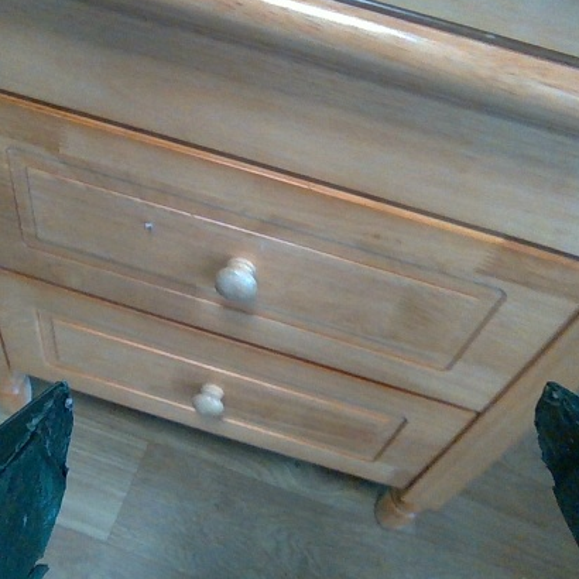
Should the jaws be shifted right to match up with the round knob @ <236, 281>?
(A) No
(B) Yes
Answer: A
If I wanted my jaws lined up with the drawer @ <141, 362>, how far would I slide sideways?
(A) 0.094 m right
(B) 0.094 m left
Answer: B
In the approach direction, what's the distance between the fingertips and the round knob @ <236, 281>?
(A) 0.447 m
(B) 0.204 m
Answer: B
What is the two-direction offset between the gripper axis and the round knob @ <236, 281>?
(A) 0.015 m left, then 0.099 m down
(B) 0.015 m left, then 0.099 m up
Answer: A
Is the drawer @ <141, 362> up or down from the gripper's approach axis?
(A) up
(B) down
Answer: B
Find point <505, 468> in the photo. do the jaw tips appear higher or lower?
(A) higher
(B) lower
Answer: A
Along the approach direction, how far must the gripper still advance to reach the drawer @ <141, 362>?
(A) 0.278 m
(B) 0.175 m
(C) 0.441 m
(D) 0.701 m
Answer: A
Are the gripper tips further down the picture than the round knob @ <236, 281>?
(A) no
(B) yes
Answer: B
